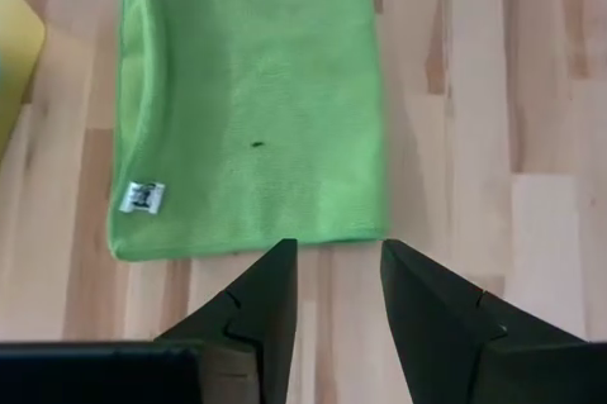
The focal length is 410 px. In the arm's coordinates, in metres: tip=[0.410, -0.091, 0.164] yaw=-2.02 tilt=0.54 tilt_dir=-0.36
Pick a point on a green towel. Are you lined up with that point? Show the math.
Green towel: at (250, 133)
Where the gripper would land: (339, 264)
Error right in the image ~ -0.062 m
Error up in the image ~ 0.094 m
Image right, in the arm's axes = (cos(yaw), sin(yaw)) = (cos(-2.02), sin(-2.02)) = (-0.434, -0.901)
Image up, in the arm's axes = (-sin(yaw), cos(yaw)) = (0.901, -0.434)
Move = error right * image right + error up * image up = -0.062 * (-0.434, -0.901) + 0.094 * (0.901, -0.434) = (0.112, 0.015) m
Goal = tip + move = (0.410, -0.091) + (0.112, 0.015) = (0.522, -0.076) m
Length of the move = sqrt(0.112**2 + 0.015**2) = 0.113 m
Lined up (within 0.02 m)? 0.113 >= 0.02, so no
